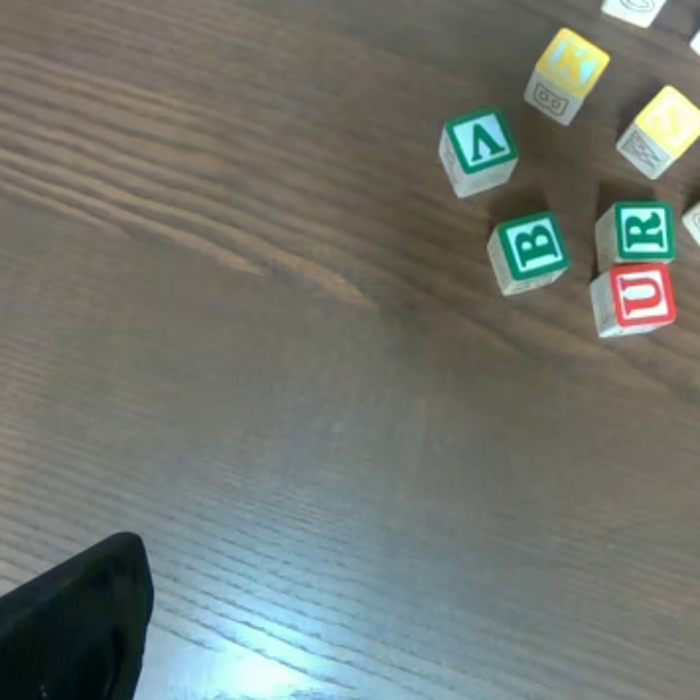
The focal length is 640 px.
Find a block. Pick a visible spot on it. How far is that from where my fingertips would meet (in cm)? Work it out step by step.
Where the fingertips would meet: at (424, 572), depth ≈ 9.5 cm
Block: at (572, 66), depth ≈ 32.8 cm
Forward = object depth − fingertip depth = 32.8 − 9.5 = 23.3 cm
Right of the fingertips ≈ 7.4 cm
Down from the fingertips ≈ -17.8 cm
Distance = √(forward² + right² + down²) = √(23.3² + 7.4² + (-17.8)²) = 30.2 cm
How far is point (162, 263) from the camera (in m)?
0.328
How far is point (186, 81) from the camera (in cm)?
34.4
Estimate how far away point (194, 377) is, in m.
0.320
